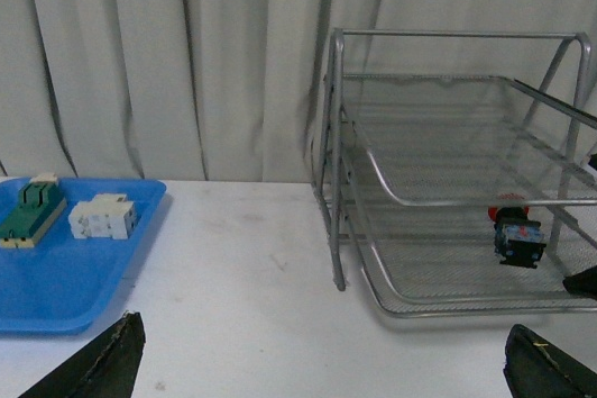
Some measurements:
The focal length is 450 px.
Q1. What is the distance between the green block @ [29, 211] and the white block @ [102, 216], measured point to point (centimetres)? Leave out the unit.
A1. 10.4

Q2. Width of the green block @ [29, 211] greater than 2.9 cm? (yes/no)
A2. yes

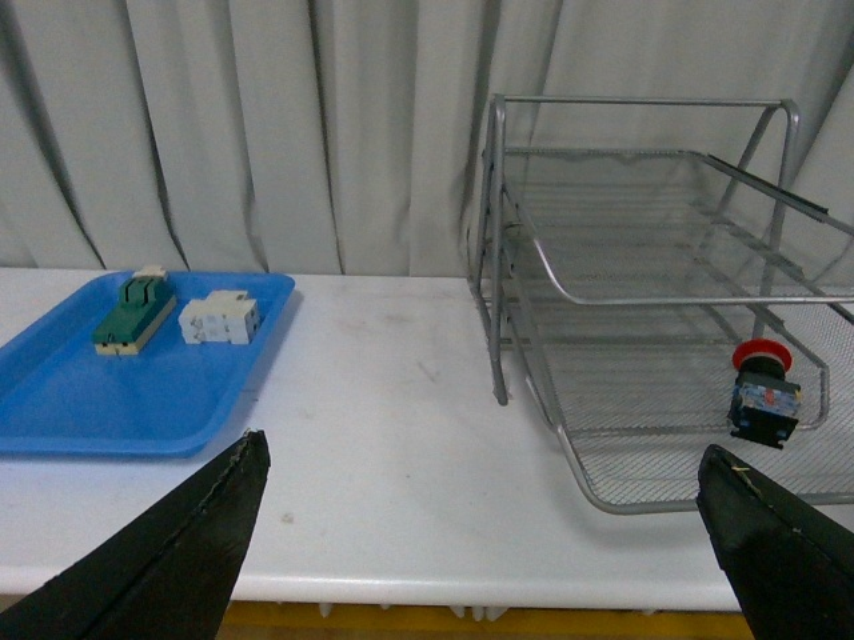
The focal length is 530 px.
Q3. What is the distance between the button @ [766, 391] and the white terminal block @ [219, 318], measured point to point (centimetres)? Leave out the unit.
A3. 49.6

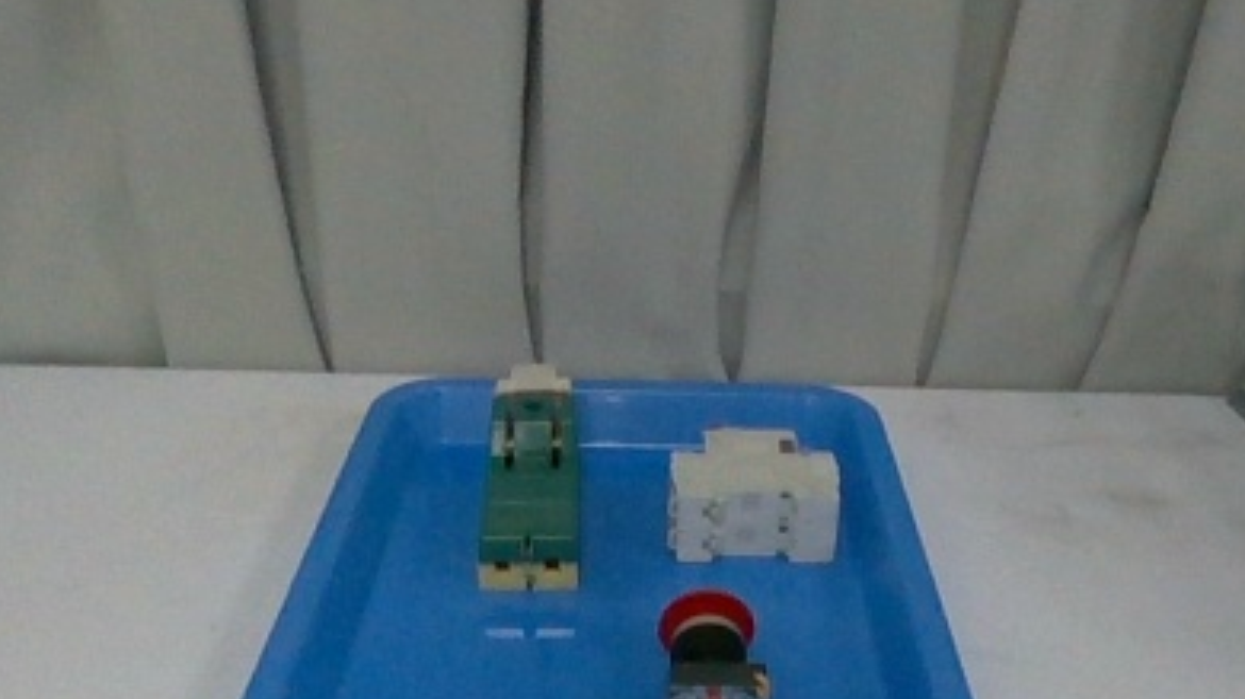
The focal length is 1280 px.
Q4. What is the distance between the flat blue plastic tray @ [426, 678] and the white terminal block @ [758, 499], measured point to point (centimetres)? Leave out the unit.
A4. 16.9

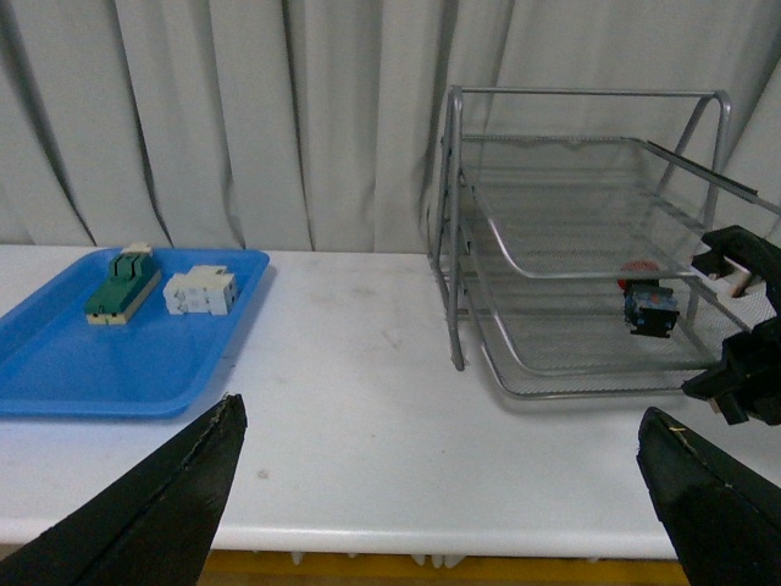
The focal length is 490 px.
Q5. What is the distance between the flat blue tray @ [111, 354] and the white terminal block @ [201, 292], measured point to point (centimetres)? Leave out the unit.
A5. 11.6

